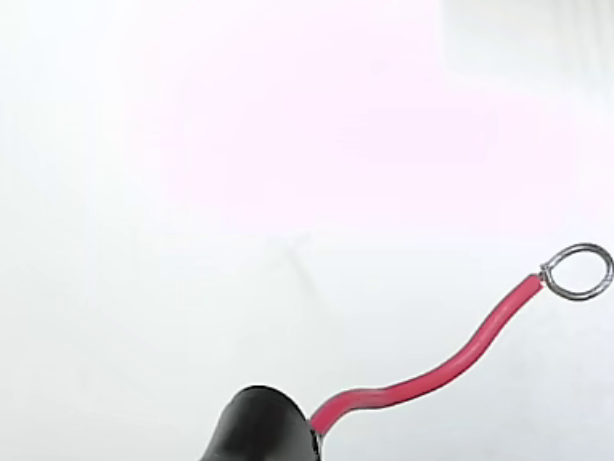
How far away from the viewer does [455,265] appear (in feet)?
0.854

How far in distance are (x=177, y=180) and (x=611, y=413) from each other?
0.392 feet

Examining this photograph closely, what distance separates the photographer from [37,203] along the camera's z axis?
0.902 ft

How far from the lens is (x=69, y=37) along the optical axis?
29.5cm

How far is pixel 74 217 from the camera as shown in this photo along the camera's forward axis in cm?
27.3

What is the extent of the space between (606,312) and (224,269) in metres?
0.091

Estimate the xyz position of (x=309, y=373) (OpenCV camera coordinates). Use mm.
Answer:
(0, 33, 252)

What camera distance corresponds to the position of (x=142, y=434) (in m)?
0.250

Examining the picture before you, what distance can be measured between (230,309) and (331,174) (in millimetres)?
42

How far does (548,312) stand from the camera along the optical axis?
0.254 m

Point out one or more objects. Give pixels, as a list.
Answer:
- red wire [446,373]
- ring terminal [579,270]

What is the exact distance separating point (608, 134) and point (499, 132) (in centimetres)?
2.8

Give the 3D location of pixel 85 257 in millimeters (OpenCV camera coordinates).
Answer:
(-55, 7, 268)

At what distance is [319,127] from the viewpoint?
0.278 meters

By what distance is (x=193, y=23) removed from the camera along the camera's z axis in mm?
294
